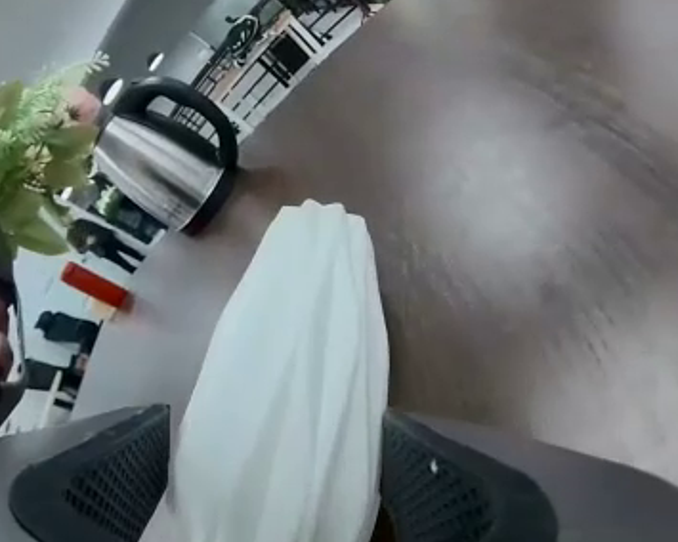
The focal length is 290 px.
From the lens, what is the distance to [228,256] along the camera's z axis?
277mm

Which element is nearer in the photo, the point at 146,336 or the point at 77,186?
the point at 77,186

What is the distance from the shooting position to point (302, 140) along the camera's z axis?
302 mm

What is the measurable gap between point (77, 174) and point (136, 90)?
190mm

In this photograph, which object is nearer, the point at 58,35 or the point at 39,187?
the point at 39,187

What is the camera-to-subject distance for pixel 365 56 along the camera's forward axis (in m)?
0.317

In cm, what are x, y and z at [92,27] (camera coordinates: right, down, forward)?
(-229.4, -254.9, 170.7)

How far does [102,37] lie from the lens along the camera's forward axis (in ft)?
5.996

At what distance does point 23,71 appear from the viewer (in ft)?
5.134

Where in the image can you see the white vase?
(281,359)

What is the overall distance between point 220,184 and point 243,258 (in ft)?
0.566

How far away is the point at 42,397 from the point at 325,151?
10.410 feet

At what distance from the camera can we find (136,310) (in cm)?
44.4

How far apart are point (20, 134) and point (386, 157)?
0.236 m

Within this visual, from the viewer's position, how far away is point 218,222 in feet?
1.157

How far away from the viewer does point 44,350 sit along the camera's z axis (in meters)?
1.925

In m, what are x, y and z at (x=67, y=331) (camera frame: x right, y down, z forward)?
(-2.654, 0.622, 2.047)

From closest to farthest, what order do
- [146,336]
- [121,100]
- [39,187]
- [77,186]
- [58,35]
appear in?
[39,187] < [77,186] < [121,100] < [146,336] < [58,35]
